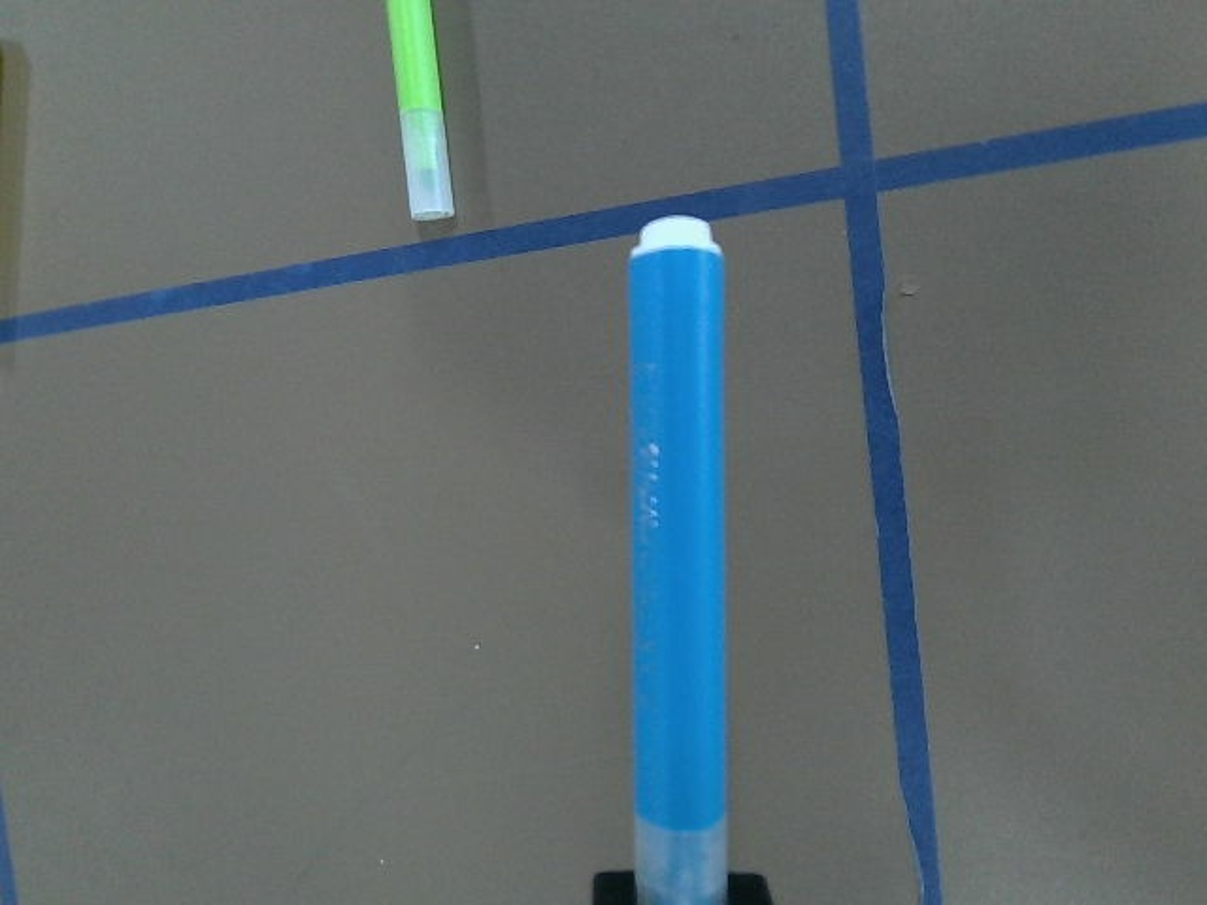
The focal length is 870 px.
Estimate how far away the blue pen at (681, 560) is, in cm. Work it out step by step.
True size ~ 1.3 cm
Edge pixels: (633, 561), (722, 560)
Size in pixels = sqrt((722 - 633)**2 + (561 - 560)**2) = 89 px
Distance from the camera = focal length * true size / size in pixels = 870 * 1.3 / 89 = 12.7 cm
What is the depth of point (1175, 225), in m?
0.257
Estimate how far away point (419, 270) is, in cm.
31.8
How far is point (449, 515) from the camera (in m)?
0.323
